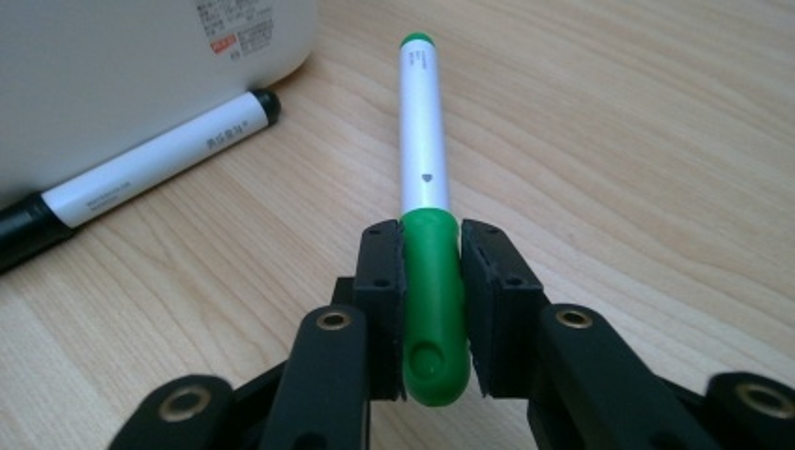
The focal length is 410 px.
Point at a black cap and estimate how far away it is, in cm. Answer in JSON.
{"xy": [30, 229], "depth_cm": 13.3}
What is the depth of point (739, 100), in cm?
19.6
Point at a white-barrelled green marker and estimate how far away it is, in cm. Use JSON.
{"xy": [424, 141], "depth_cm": 13.0}
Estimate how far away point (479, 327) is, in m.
0.084
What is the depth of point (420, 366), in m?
0.087
